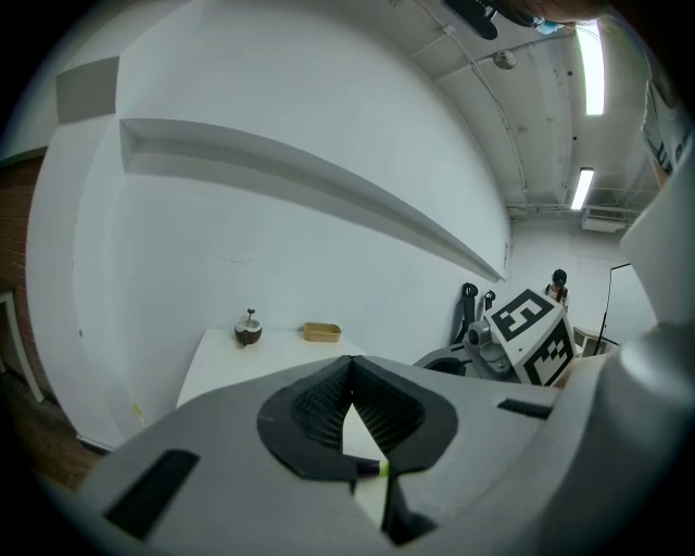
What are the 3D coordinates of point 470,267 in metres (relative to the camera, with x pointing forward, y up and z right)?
(1.811, 0.106, 1.557)

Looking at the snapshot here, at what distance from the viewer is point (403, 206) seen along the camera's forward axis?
34.61 inches

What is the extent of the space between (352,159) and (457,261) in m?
1.529

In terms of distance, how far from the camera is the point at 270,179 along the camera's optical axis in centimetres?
60.2

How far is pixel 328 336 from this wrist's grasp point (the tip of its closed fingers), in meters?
0.653

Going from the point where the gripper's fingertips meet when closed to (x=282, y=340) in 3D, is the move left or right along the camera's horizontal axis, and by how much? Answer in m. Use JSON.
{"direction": "left", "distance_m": 0.282}

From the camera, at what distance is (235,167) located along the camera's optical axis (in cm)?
51.6

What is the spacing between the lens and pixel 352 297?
903 millimetres

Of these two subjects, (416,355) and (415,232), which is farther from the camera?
(416,355)

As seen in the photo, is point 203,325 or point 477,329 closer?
point 477,329

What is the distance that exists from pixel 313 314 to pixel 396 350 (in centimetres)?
80.4

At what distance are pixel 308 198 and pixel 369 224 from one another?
36.5cm

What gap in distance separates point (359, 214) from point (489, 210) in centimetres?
215.8

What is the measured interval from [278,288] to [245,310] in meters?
0.170

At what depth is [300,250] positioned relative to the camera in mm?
718

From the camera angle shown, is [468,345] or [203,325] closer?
[468,345]

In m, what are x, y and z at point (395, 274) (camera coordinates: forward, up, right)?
(1.063, 0.012, 0.313)

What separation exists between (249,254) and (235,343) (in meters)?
0.351

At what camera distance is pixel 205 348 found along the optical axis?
0.418m

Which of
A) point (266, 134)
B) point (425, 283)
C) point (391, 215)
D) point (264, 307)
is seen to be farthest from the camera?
point (425, 283)

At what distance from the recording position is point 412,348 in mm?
1330

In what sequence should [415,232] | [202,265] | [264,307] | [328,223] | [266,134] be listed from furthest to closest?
[415,232], [328,223], [264,307], [202,265], [266,134]

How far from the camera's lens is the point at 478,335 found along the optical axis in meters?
0.147

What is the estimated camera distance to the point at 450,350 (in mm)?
176

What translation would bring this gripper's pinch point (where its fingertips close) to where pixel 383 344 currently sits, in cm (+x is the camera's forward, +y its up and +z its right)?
(100.2, -44.1, 24.5)

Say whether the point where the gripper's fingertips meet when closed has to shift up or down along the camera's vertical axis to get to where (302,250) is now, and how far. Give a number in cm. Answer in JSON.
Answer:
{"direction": "up", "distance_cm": 17.0}

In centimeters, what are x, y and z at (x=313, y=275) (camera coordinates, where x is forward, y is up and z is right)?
(76.7, 0.4, -16.7)
